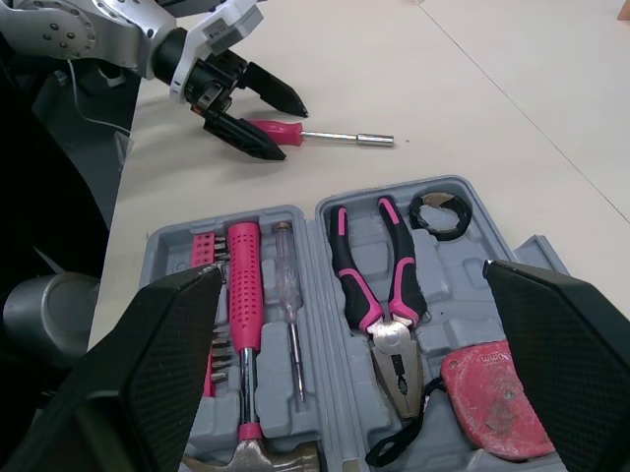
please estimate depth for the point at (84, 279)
About 39.0 cm.
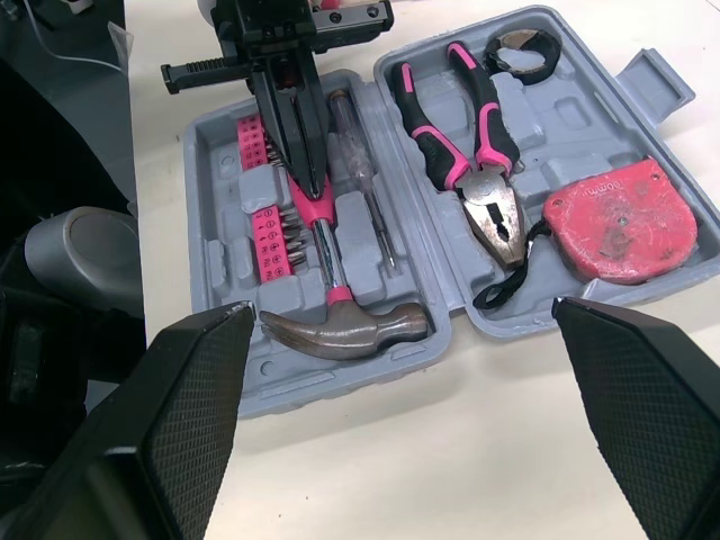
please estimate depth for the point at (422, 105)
About 26.8 cm.
